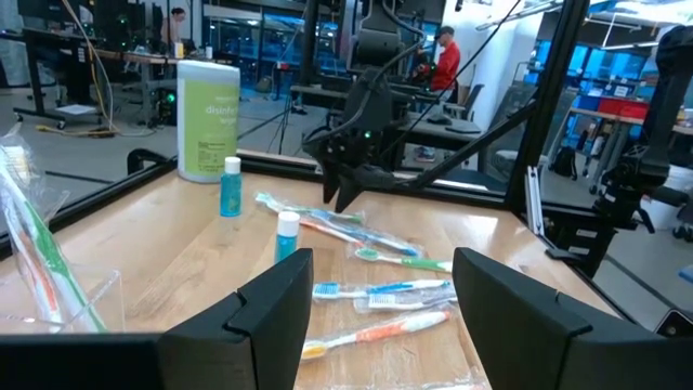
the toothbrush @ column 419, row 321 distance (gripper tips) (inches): 11.4
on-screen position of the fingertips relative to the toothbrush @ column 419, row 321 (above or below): above
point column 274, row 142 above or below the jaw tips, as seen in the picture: above
